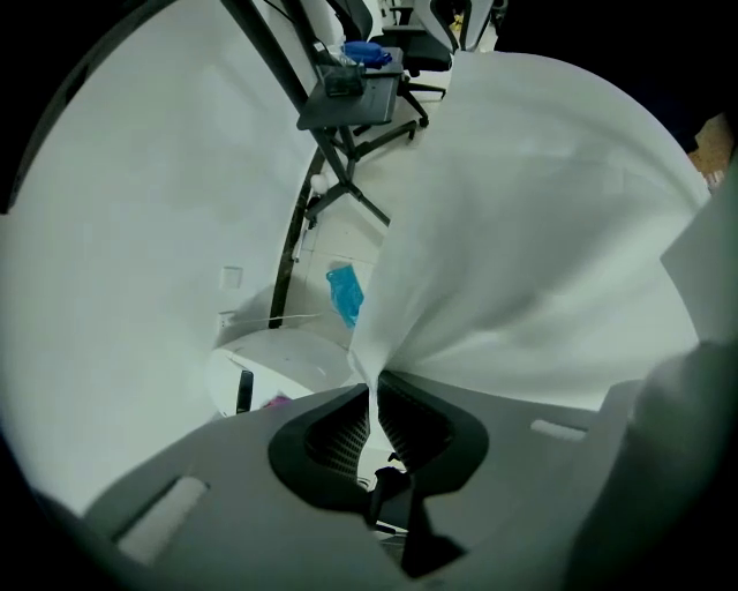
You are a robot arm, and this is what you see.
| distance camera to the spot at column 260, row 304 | 30.2 in |
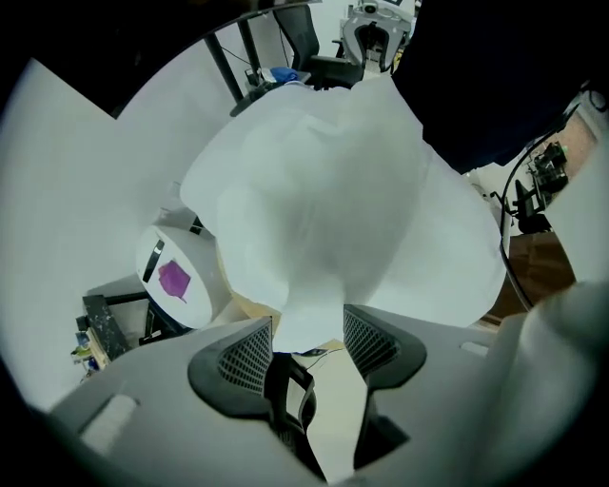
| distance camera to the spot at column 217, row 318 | 37.8 in |
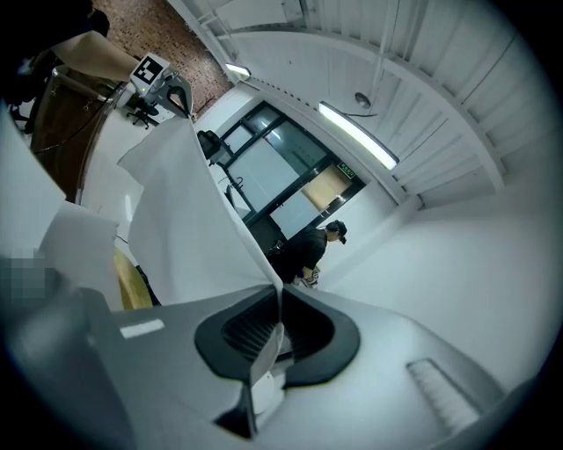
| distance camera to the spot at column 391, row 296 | 29.7 in |
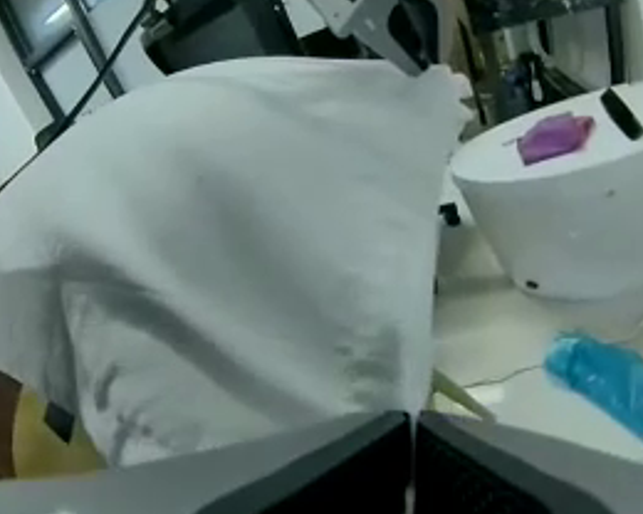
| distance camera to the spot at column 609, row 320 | 31.1 in |
